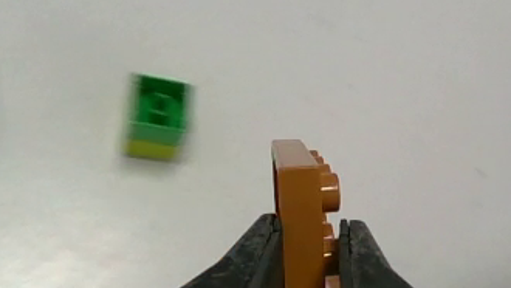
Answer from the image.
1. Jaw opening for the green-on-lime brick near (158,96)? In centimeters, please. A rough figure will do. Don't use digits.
three centimetres
